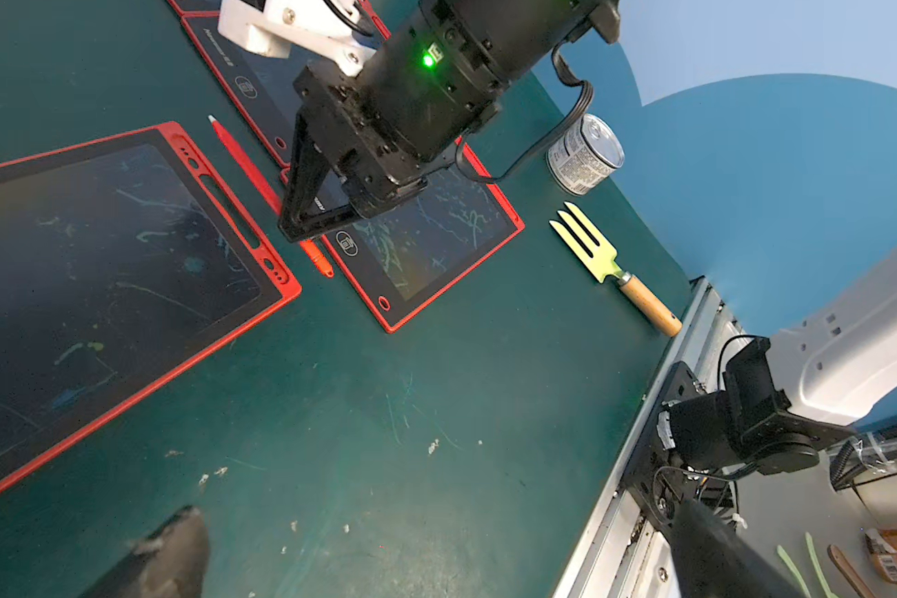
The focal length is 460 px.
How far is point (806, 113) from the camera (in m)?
0.546
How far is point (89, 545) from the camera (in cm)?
20.4
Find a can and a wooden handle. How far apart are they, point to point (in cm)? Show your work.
Can: at (585, 154), depth ≈ 53.4 cm
Wooden handle: at (652, 305), depth ≈ 52.7 cm
Difference across the image ≈ 17.9 cm
Depth difference = 53.4 - 52.7 = 0.7 cm
Distance = sqrt(difference across the image^2 + depth difference^2) = sqrt(17.9^2 + 0.7^2) = 17.9 cm
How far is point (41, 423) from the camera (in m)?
0.212
